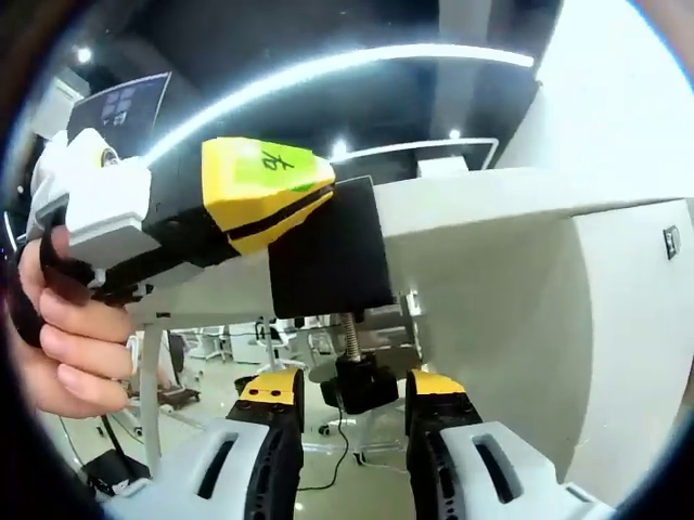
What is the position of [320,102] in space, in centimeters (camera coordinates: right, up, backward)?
(-42.6, 180.2, -211.9)

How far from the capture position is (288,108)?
2103 millimetres

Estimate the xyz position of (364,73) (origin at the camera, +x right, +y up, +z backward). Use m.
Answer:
(0.072, 1.990, -1.818)

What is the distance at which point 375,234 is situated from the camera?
88mm

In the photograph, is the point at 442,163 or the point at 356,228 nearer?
the point at 356,228

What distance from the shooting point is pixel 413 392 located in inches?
3.11

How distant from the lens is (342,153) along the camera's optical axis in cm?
299.0

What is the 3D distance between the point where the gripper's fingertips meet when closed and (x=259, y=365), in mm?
2603

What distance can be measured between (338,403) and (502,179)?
0.429 ft

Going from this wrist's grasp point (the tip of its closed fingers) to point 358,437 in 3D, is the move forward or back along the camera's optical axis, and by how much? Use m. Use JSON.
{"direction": "forward", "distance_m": 0.717}

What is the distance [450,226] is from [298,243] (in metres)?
0.063

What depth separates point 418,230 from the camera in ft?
0.292

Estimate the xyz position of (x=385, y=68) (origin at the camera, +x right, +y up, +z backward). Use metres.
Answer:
(0.291, 2.045, -1.782)

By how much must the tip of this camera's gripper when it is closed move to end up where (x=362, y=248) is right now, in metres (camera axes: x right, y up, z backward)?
(-0.009, 0.060, 0.040)

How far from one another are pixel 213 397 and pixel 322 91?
3.147 metres

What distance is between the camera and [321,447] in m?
0.808

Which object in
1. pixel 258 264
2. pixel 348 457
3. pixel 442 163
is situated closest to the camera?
pixel 258 264

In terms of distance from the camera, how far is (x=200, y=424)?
90.6 centimetres

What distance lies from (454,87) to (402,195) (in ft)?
9.979

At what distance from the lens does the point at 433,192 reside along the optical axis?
9.0 centimetres

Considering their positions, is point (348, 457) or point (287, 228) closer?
point (287, 228)

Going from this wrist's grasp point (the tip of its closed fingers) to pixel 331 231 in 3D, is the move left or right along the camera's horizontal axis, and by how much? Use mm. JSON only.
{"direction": "left", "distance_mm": 22}

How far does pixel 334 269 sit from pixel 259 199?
1.56 inches

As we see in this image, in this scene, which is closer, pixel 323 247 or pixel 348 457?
pixel 323 247

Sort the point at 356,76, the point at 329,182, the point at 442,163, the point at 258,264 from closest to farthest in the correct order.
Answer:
the point at 329,182 → the point at 258,264 → the point at 356,76 → the point at 442,163

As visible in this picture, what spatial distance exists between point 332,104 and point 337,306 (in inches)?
110.13

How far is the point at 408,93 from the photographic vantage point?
7.020ft
